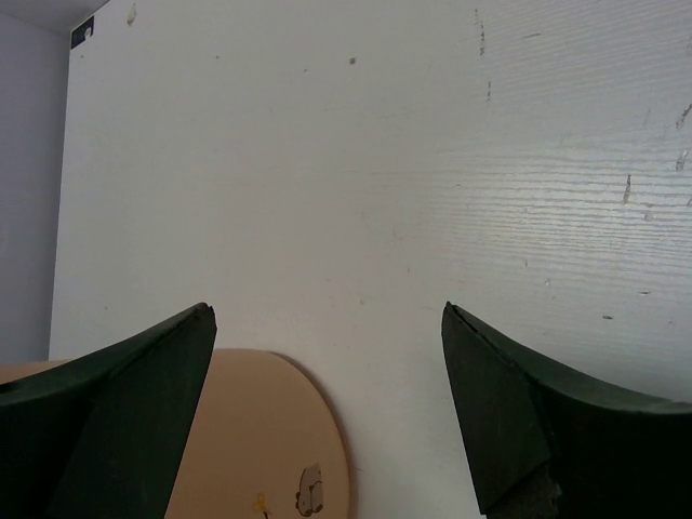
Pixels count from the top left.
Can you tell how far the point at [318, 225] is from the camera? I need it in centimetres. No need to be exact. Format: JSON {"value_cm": 36}
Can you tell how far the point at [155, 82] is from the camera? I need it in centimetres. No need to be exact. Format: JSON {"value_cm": 57}
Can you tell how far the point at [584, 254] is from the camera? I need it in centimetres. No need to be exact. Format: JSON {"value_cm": 23}
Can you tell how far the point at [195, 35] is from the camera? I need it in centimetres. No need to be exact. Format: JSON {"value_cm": 51}
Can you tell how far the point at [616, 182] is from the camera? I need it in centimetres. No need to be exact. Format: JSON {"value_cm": 22}
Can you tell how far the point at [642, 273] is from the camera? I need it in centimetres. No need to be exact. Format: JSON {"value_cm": 22}
